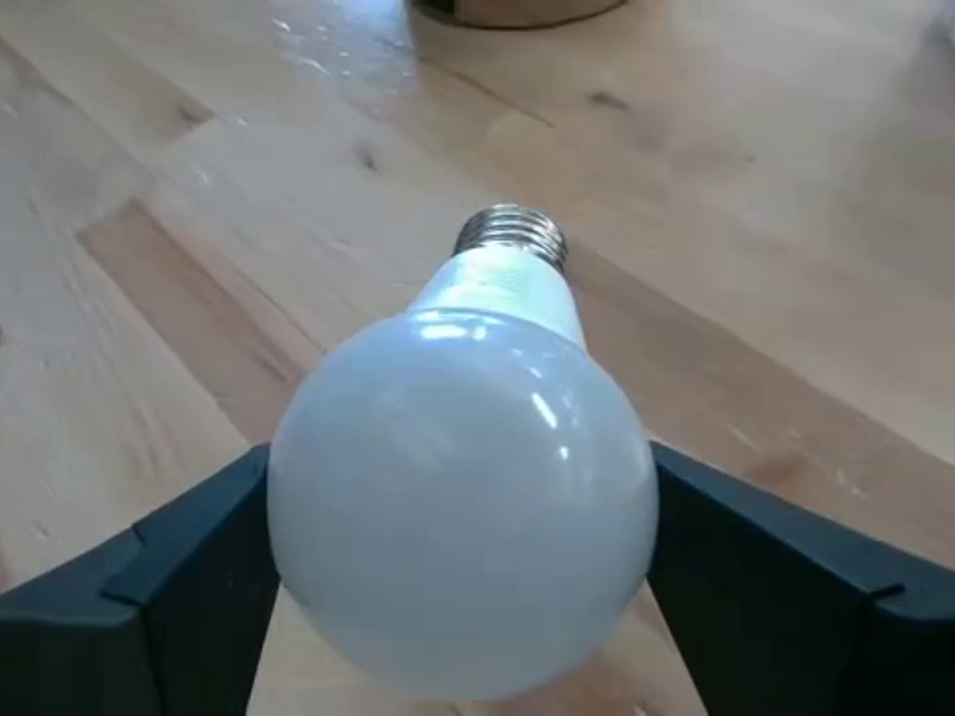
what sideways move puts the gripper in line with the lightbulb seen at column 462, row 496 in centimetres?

0.3 cm to the left.

